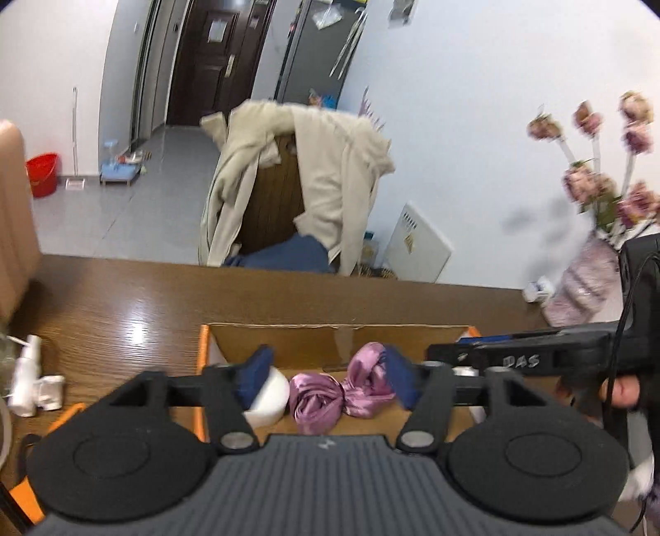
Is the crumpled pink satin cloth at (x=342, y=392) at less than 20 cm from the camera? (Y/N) N
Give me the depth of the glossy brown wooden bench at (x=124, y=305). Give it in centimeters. 33.3 cm
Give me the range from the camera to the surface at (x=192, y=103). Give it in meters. 3.524 m
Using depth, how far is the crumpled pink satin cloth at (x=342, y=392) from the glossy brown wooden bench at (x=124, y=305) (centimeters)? 29.1 cm
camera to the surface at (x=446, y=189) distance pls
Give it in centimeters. 116.5 cm
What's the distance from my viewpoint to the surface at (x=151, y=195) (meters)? 2.019 m
